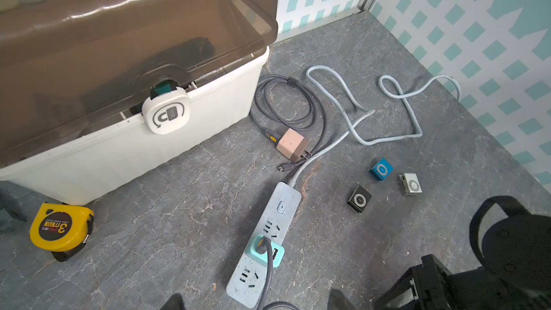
Gripper's trailing side when heading for the yellow tape measure at x=61, y=229, camera view: left or right?
Answer:
Right.
An arrow drawn on the photo from the yellow tape measure at x=61, y=229 to the power strip at x=272, y=215 points which way horizontally, left or right?
Answer:
Right.
